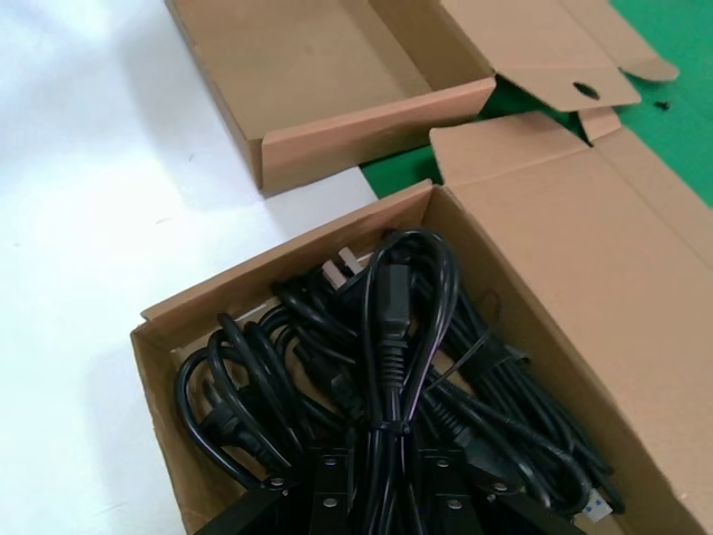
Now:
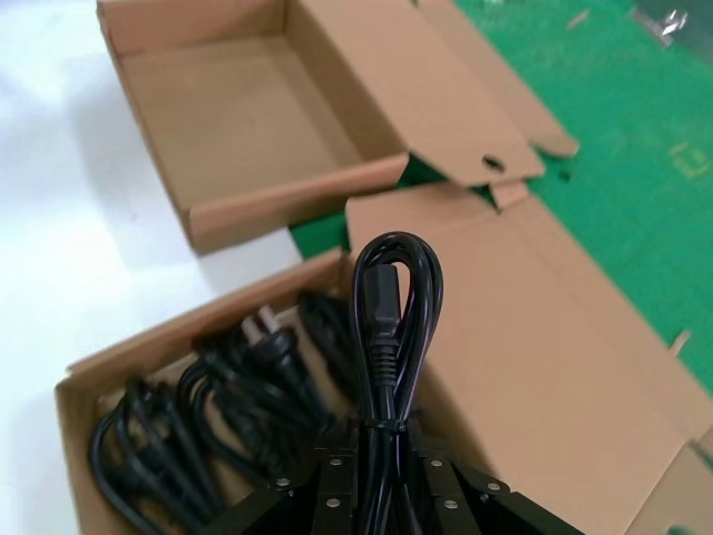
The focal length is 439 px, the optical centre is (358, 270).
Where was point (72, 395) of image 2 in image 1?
[149, 341]
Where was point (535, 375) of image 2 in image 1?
[652, 321]
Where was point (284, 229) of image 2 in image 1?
[355, 167]
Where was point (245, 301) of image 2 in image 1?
[324, 241]
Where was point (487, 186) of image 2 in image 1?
[576, 118]
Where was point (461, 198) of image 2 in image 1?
[550, 131]
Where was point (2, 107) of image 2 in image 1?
[47, 44]
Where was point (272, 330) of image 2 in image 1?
[355, 273]
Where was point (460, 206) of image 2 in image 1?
[550, 139]
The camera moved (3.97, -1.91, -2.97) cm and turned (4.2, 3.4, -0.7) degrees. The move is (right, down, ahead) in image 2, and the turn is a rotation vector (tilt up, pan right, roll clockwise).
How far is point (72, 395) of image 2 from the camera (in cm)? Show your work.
Same point in image 1: (149, 341)
Lens distortion: small
Corrected for the turn = (149, 341) rotated by (-4.2, -3.4, 0.7) degrees = (112, 374)
Disparity in x = 112 − 72 = 40 px
Pixels from centre = 112 − 358 = -246 px
Depth = (focal length × move right − pixels from centre × move ahead) / disparity = (439 × 3.97 − (-246) × (-2.97)) / 40 = (1742.83 − 730.62) / 40 = 1012.21 / 40 = 25.3 cm
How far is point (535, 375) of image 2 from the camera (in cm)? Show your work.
Same point in image 1: (652, 321)
Lens distortion: small
Corrected for the turn = (652, 321) rotated by (-4.2, -3.4, 0.7) degrees = (618, 355)
Disparity in x = 618 − 535 = 83 px
Pixels from centre = 618 − 358 = 260 px
Depth = (focal length × move right − pixels from centre × move ahead) / disparity = (439 × 3.97 − 260 × (-2.97)) / 83 = (1742.83 − (-772.2)) / 83 = 2515.03 / 83 = 30.3 cm
